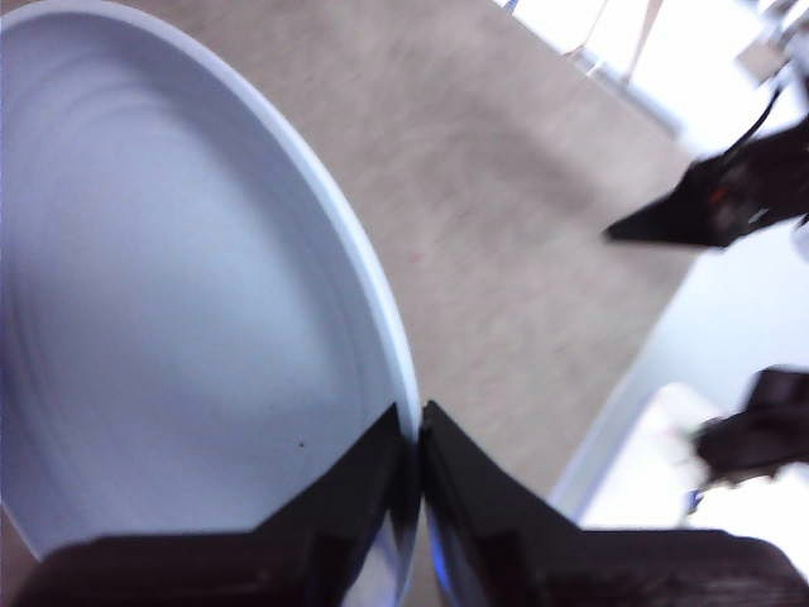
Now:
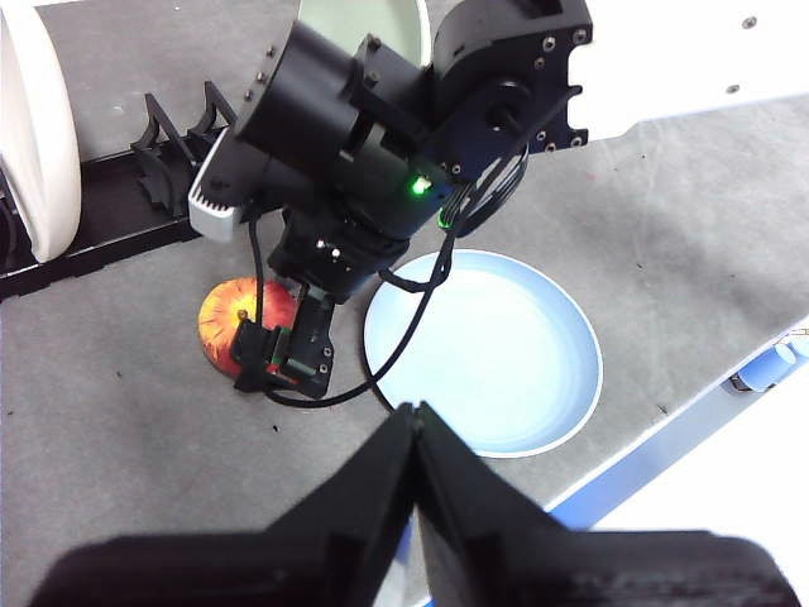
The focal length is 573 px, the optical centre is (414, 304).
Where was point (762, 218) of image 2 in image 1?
[568, 276]
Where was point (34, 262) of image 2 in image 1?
out of view
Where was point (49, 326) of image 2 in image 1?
out of view
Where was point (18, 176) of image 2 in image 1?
out of view
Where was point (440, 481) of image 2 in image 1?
on the gripper
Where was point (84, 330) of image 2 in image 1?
out of view
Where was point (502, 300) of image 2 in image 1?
hidden
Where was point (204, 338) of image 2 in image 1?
out of view
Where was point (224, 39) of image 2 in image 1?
out of view
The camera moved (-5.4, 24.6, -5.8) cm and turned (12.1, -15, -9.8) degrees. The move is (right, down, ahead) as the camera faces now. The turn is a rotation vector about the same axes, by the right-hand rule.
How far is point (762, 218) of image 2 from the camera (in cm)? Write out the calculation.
In image 1: (568, 276)
Lens distortion: small
With the camera's turn undone = (568, 276) rotated by (-12.1, 15, 9.8) degrees = (742, 447)
Parallax in y = 447 - 218 = 229 px
Pixels from centre = 447 - 304 = 143 px
Depth = (focal length × move down - pixels from centre × move ahead) / parallax = (573 × 24.6 - 143 × (-5.8)) / 229 = (14095.8 - (-829.4)) / 229 = 14925.2 / 229 = 65.2 cm
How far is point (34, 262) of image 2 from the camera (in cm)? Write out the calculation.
In image 1: out of view, so can't triangulate
Depth by eye ≈ 44.9 cm
